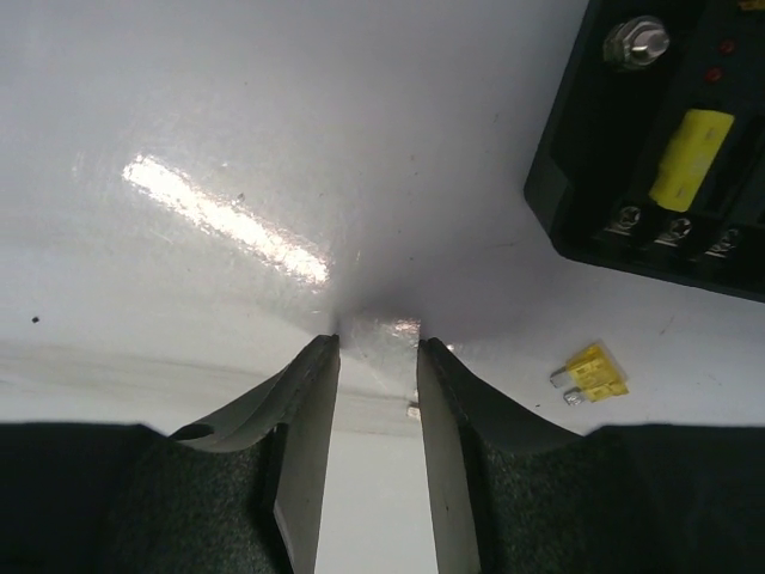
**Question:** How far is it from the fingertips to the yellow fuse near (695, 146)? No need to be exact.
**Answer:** around 10 centimeters

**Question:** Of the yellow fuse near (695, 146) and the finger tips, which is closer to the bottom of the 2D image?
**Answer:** the finger tips

